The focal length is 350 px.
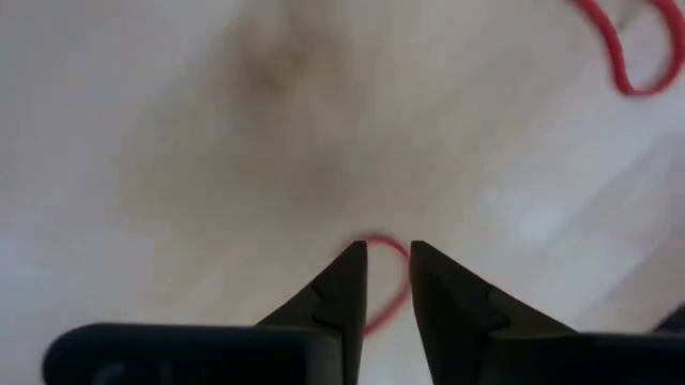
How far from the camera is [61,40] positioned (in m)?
0.09

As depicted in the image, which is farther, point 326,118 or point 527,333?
point 326,118

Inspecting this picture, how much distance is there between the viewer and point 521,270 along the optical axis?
0.15 m

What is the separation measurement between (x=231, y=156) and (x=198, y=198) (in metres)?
0.02

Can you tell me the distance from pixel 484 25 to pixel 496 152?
0.04 metres

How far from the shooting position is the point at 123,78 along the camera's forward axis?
0.325 ft

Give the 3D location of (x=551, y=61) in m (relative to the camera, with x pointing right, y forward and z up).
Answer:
(0.072, 0.121, 0.047)

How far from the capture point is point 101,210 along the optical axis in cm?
11.0

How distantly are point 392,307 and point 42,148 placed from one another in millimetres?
131

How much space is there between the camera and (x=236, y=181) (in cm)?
11.4

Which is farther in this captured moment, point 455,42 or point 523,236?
point 523,236

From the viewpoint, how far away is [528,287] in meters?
0.15

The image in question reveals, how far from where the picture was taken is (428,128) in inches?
4.75

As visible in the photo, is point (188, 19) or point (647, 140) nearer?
point (188, 19)

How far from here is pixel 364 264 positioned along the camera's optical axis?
0.09 metres

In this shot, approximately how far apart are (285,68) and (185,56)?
0.03 metres

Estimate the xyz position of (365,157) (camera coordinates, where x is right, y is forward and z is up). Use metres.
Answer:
(0.007, 0.120, 0.013)
